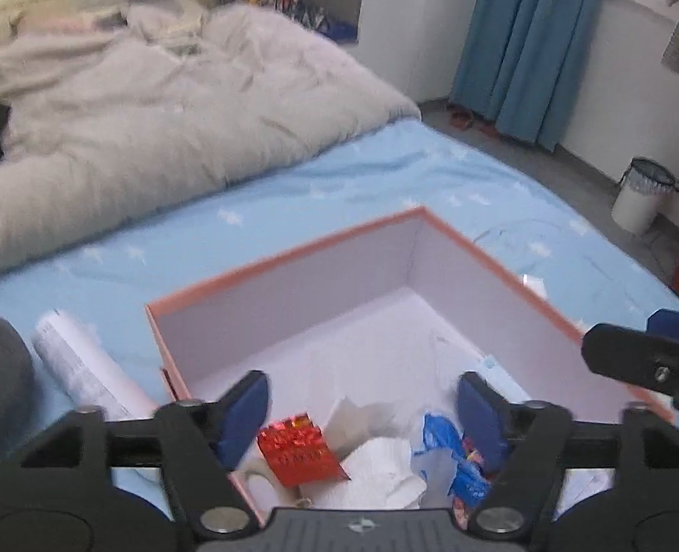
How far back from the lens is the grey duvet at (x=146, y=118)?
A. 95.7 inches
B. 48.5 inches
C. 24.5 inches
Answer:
C
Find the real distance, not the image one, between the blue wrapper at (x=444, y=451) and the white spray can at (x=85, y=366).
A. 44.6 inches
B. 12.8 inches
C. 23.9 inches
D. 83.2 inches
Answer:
B
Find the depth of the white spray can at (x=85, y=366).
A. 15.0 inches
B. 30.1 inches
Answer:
A
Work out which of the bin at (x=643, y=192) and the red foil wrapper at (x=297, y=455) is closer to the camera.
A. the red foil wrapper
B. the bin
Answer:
A
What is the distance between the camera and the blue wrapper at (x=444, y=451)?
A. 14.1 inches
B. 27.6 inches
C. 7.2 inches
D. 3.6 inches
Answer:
A
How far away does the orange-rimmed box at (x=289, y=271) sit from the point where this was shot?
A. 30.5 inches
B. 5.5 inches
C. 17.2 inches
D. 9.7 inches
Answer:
C
